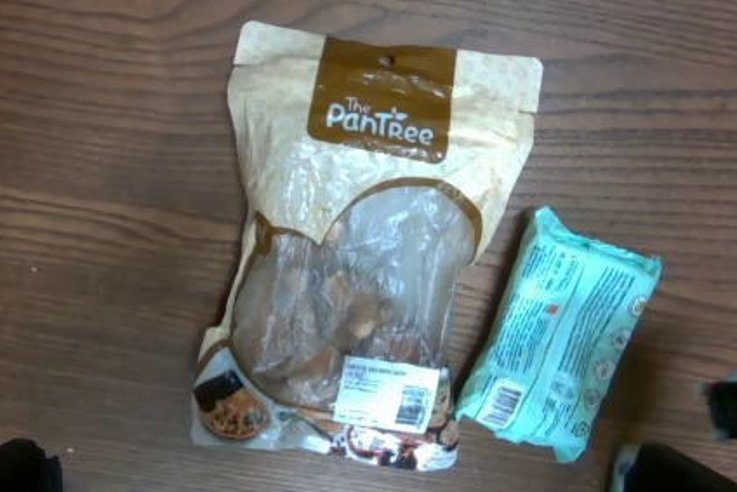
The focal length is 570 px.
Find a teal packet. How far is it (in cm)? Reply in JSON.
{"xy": [583, 282], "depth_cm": 29.2}
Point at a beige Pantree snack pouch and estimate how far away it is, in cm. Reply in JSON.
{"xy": [385, 131], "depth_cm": 28.0}
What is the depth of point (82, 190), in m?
0.307
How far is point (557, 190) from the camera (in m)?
0.315
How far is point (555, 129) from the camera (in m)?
0.312
